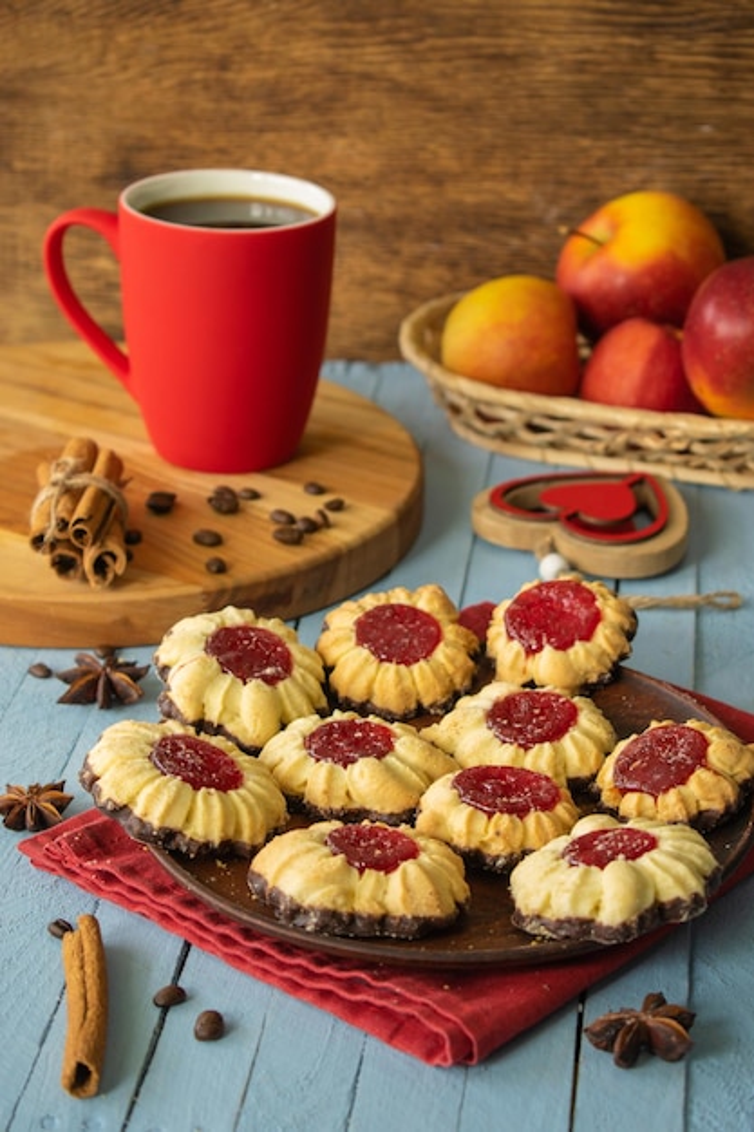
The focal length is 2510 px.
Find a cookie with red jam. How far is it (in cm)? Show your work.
Pixel: (360, 879)
Opposite edges: (250, 872), (469, 890)
Size in pixels = √((469 − 250)² + (890 − 872)²) = 220 px
Physical size ≈ 6.0 cm
Distance from the camera = focal length × physical size ÷ size in pixels = 2510 × 6.0 ÷ 220 = 68.5 cm
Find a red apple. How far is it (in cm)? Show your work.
Pixel: (639, 259)
Opposite edges: (565, 290), (713, 226)
Size in pixels = √((713 − 565)² + (290 − 226)²) = 161 px
Physical size ≈ 6.5 cm
Distance from the camera = focal length × physical size ÷ size in pixels = 2510 × 6.5 ÷ 161 = 101.3 cm
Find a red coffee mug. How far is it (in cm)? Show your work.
Pixel: (214, 308)
Opposite edges: (192, 170), (239, 471)
Size in pixels = √((239 − 192)² + (471 − 170)²) = 305 px
Physical size ≈ 11.1 cm
Distance from the camera = focal length × physical size ÷ size in pixels = 2510 × 11.1 ÷ 305 = 91.3 cm
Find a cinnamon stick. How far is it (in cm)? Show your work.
Pixel: (84, 1008)
Opposite edges: (84, 1096), (85, 915)
Size in pixels = √((85 − 84)² + (1096 − 915)²) = 181 px
Physical size ≈ 4.9 cm
Distance from the camera = focal length × physical size ÷ size in pixels = 2510 × 4.9 ÷ 181 = 68.0 cm
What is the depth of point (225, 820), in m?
0.710
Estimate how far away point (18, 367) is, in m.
1.024
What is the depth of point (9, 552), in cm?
87.5
